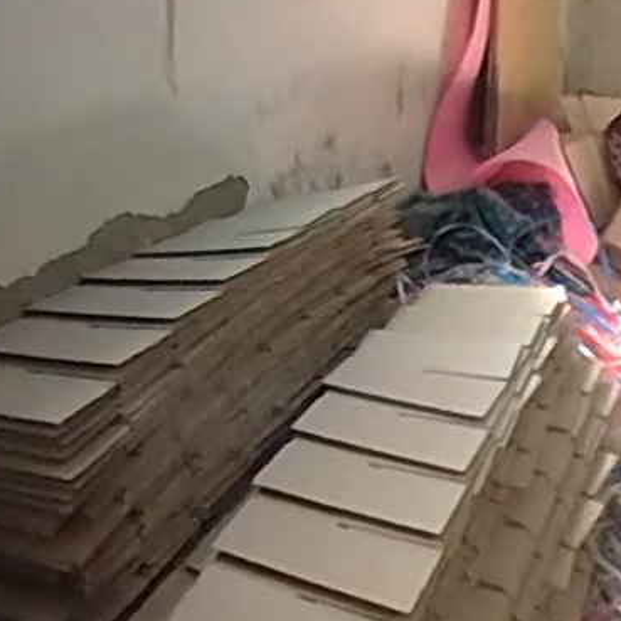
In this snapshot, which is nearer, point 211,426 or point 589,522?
point 211,426

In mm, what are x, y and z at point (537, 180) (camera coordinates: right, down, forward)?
(433, -247, 1931)

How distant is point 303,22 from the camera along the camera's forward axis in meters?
1.378

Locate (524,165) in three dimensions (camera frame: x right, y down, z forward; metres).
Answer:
(0.395, -0.268, 1.869)

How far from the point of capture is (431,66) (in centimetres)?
185.3

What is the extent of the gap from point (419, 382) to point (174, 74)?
16.34 inches

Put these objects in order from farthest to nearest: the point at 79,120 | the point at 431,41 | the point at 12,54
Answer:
the point at 431,41 → the point at 79,120 → the point at 12,54

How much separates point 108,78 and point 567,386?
0.629 meters

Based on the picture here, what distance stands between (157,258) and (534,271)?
84.0 centimetres

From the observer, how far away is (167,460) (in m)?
0.878

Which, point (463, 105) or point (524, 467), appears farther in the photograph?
point (463, 105)

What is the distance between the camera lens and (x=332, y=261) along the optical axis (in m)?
1.129

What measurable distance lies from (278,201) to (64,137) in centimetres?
45.4

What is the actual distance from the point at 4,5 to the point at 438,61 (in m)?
1.185

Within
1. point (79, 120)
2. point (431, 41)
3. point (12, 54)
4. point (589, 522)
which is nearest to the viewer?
point (12, 54)

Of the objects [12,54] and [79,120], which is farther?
[79,120]

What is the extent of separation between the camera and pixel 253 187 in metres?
1.302

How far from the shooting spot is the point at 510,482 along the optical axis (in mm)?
1035

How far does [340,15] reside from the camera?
1.497 m

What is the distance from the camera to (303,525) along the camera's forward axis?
87.9 cm

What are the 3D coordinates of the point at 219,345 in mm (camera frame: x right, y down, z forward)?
(-82, 31, 918)

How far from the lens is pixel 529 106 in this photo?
2791 mm

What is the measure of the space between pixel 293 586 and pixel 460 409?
0.942ft
